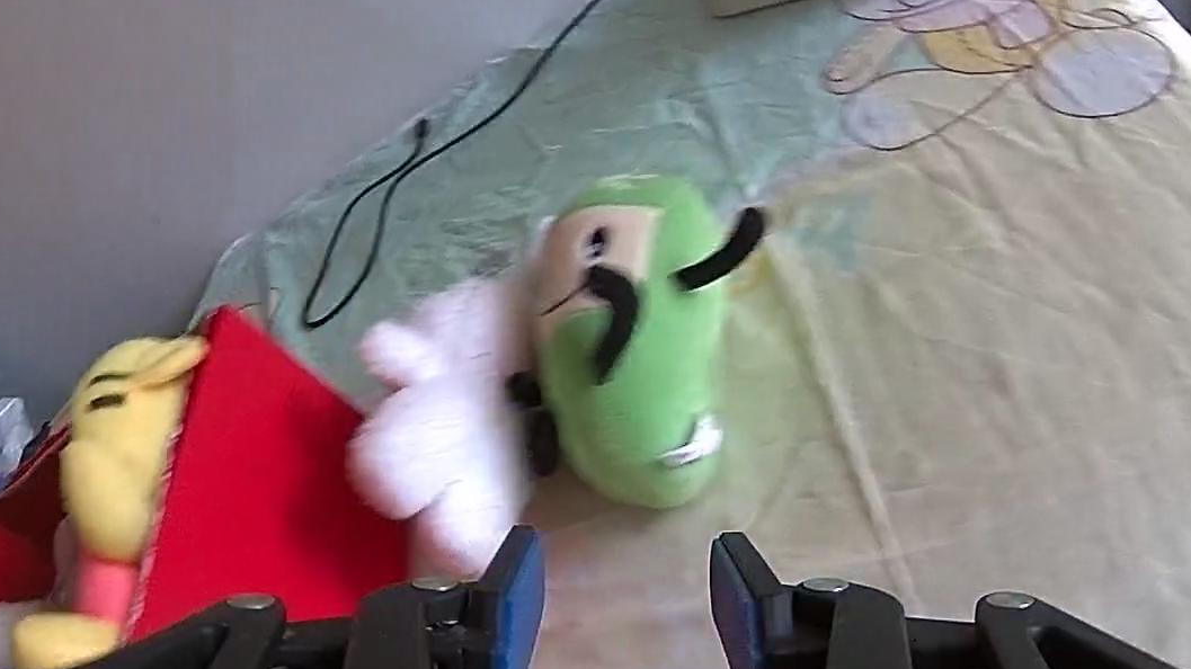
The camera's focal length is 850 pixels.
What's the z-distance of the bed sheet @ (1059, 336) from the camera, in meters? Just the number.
0.258

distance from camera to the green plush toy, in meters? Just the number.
0.296

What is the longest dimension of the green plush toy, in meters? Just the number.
0.120

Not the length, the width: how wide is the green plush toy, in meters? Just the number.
0.068

